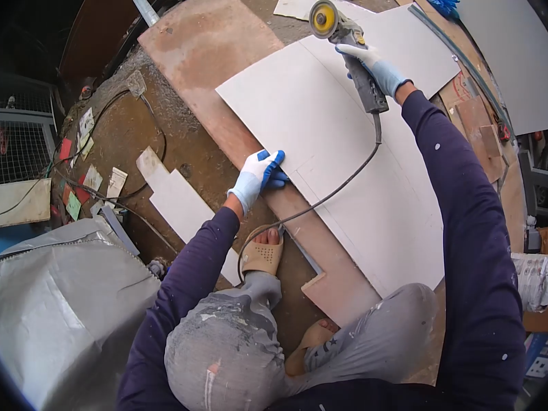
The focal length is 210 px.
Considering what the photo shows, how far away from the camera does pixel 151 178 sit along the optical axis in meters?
0.606

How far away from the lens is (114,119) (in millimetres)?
580

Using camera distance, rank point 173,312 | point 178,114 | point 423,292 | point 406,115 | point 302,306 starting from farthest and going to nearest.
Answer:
point 302,306
point 178,114
point 423,292
point 406,115
point 173,312

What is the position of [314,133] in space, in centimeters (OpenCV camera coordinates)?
(9.6, -17.4, 48.3)

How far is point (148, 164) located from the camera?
0.595 meters

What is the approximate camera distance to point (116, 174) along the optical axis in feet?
1.998

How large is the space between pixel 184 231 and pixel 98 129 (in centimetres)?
58.2

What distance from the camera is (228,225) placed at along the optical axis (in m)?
0.369

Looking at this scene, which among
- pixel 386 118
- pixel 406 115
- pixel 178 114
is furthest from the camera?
pixel 178 114

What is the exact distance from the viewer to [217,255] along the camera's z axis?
345 millimetres

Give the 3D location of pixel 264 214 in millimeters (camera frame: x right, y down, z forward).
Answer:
(-27, 28, 628)

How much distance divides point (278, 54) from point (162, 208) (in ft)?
1.910

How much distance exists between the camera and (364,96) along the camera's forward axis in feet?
1.144

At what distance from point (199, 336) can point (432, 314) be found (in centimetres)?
43.1

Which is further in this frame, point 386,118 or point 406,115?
point 386,118

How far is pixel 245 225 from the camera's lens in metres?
0.630

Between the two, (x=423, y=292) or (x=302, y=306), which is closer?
(x=423, y=292)

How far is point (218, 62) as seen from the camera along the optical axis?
0.467 metres

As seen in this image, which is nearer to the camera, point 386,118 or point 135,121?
point 386,118

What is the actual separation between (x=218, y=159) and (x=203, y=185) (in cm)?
9.1

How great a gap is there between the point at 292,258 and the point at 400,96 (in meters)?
0.521

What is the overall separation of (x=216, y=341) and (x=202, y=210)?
49.1 cm

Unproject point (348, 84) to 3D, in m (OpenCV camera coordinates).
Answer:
(0.202, -0.328, 0.478)
